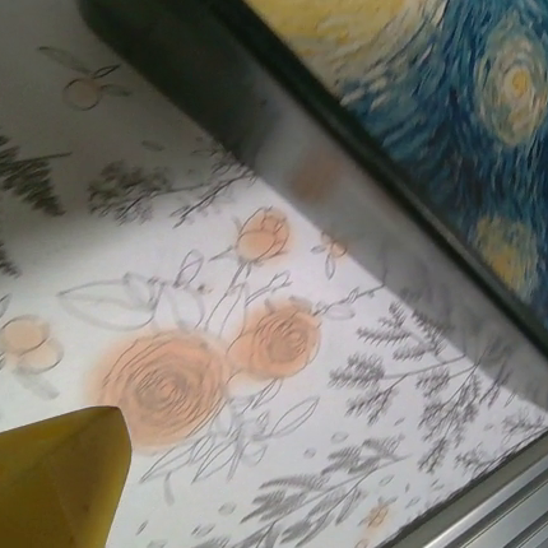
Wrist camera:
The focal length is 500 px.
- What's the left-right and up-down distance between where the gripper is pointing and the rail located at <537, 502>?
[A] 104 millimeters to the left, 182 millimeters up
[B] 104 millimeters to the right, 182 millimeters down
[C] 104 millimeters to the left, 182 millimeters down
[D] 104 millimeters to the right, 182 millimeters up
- [B]
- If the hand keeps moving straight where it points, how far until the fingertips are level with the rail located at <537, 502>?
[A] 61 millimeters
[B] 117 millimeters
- [B]
